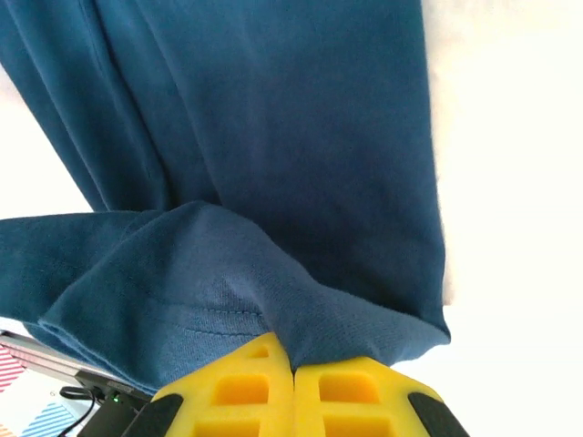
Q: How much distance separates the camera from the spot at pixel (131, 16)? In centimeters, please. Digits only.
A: 15.1
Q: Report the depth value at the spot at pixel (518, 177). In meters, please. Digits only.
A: 0.129
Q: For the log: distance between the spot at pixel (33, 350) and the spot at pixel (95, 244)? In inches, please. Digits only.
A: 20.6
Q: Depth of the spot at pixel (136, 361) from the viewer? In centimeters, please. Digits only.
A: 13.4
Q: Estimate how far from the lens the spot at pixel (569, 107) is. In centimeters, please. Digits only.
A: 11.1
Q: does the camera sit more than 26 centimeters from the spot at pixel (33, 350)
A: Yes.
